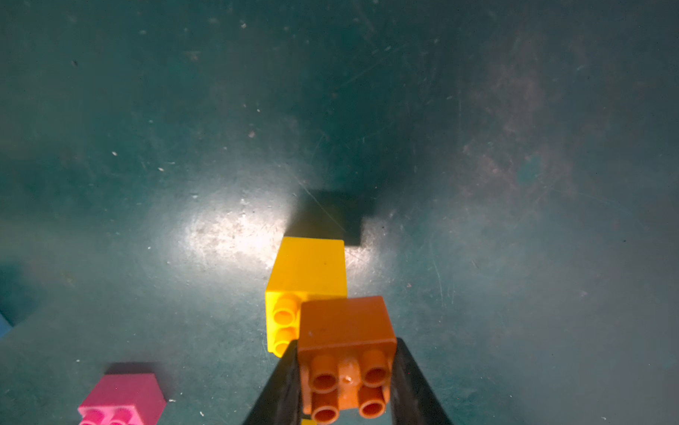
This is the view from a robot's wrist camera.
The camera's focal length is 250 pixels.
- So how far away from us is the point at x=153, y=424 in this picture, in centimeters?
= 16.4
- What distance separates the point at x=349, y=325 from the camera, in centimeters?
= 7.8
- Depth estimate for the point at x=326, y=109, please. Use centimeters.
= 10.7
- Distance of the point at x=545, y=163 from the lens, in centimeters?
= 12.1
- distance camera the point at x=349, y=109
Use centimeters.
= 10.8
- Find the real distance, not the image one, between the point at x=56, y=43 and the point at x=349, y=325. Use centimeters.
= 14.6
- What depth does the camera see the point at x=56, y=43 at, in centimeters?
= 9.5
